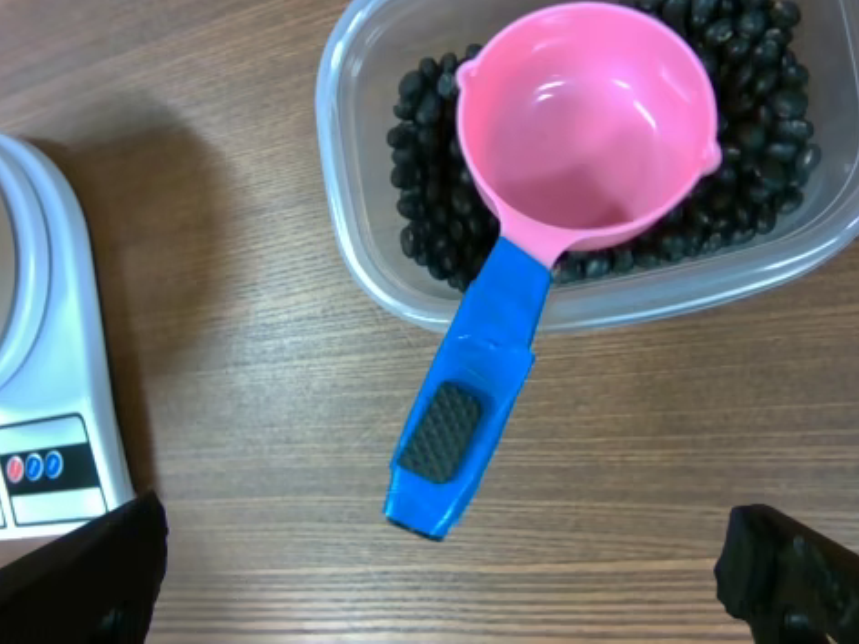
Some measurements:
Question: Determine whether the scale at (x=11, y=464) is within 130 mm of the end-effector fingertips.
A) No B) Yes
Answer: A

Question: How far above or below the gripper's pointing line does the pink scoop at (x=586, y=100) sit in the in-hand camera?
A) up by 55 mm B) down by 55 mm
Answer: A

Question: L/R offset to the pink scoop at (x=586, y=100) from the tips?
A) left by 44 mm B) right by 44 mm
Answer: B

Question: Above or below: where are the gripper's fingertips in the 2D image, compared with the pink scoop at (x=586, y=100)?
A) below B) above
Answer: A

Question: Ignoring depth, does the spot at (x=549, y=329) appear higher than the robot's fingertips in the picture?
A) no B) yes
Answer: B

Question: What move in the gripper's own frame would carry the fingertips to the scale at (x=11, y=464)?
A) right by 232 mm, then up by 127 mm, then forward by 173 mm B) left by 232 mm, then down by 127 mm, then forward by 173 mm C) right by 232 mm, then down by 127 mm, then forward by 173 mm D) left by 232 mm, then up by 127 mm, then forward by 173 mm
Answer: B

